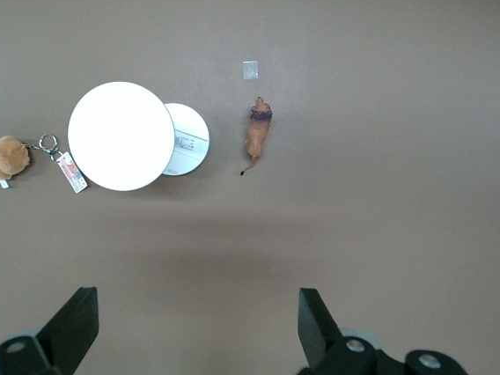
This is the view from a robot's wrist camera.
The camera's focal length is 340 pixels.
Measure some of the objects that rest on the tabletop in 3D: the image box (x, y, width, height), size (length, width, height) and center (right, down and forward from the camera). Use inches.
- white round lamp: [68, 82, 141, 109]; [5.4, 4.4, 8.8]; [-5.2, -2.7, 18.2] in
- brown toy animal: [240, 97, 33, 78]; [4.7, 1.2, 2.5]; [0.4, -3.1, 21.7] in

